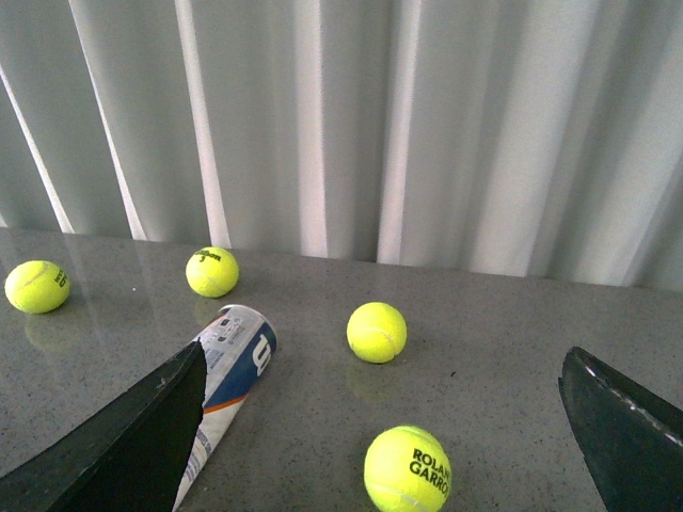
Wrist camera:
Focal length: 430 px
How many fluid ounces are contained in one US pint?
One US pint contains 16 US fluid ounces.
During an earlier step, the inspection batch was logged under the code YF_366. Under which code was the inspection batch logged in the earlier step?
The inspection batch was logged under the code YF_366.
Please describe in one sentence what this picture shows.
Several yellow tennis balls and a white, blue and orange cylindrical object rest on a dark speckled surface in front of a pale grey curtain, with dark gripper fingers visible at the edges.
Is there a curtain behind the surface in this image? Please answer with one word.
Yes
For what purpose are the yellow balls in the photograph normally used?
They are normally used for playing tennis.
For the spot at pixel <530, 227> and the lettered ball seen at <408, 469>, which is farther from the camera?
the spot at pixel <530, 227>
